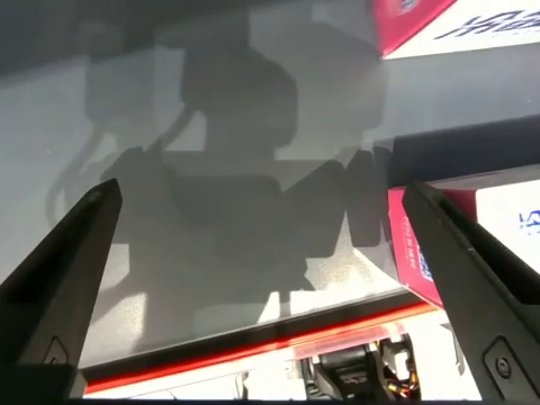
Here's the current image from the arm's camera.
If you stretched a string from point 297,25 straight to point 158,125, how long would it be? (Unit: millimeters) That's roughly 76 millimetres.
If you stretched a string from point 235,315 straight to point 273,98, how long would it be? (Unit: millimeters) That's roughly 98 millimetres.
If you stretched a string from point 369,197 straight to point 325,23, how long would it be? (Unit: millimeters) That's roughly 80 millimetres.
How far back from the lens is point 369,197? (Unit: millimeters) It's 172 millimetres away.
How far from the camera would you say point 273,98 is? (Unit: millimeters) 166 millimetres from the camera.
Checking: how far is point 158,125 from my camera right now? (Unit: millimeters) 160 millimetres, roughly.
